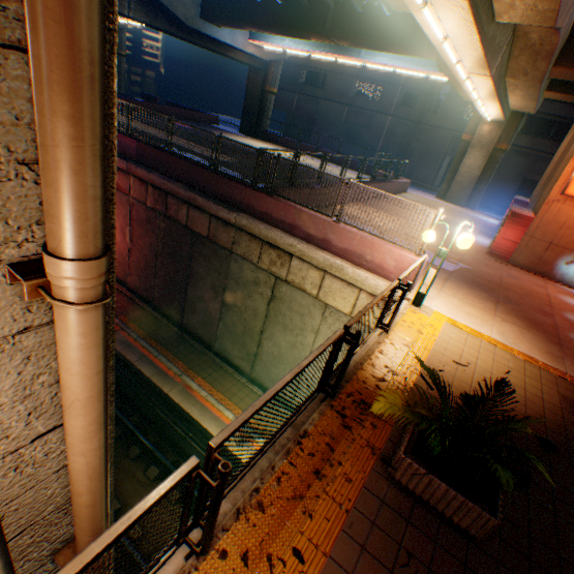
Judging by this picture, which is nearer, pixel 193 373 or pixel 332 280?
pixel 332 280

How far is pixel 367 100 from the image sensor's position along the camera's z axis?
1514 inches

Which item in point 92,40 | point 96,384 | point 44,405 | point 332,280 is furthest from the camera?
point 332,280

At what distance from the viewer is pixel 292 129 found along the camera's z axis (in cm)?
4937

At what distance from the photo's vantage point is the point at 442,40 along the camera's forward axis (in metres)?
9.13

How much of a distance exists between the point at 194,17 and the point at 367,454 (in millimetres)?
29331

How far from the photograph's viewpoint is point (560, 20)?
881cm

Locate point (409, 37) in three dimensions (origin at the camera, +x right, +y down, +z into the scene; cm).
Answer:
(621, -1276, 1697)

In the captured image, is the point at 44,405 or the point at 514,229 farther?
the point at 514,229

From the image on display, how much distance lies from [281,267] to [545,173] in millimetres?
18995

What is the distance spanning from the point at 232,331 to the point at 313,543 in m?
10.2

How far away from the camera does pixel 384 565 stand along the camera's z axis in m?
3.14

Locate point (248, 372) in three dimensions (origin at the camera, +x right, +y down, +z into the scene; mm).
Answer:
(-1542, 3401, 13130)

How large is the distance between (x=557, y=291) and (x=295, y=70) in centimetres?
4159

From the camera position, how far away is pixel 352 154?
135 feet

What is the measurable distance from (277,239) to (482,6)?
7.40m

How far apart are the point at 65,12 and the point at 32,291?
100 centimetres

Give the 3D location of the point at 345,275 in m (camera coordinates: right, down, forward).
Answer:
(1.65, -0.33, 9.40)

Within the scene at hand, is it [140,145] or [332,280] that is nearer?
[332,280]

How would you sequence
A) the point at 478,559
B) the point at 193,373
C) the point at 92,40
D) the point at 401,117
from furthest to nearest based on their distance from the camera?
1. the point at 401,117
2. the point at 193,373
3. the point at 478,559
4. the point at 92,40

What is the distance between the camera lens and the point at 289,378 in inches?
131

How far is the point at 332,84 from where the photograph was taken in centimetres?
4009

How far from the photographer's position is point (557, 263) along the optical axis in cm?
1343
